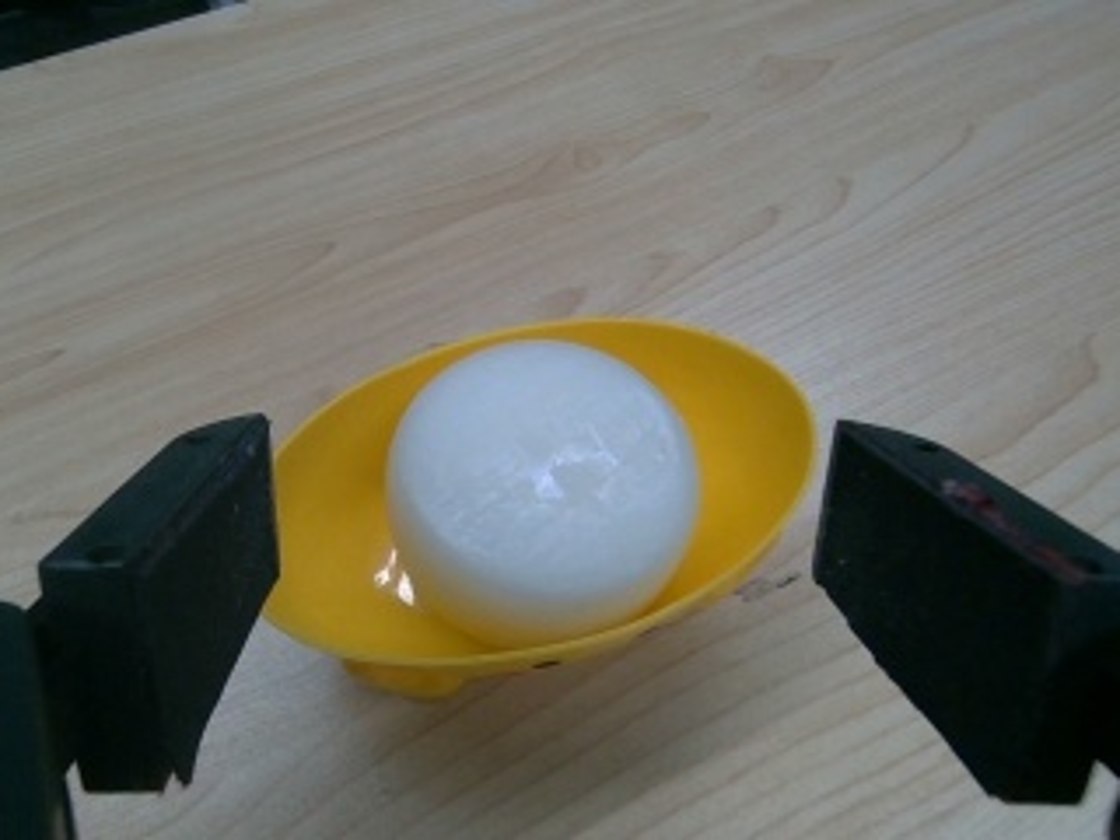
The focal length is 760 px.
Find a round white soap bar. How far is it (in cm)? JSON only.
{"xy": [540, 481], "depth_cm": 14.8}
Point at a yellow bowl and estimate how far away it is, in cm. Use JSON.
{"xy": [341, 603], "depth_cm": 16.5}
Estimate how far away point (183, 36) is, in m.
0.349
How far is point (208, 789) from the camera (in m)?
0.180
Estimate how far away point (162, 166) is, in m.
0.300
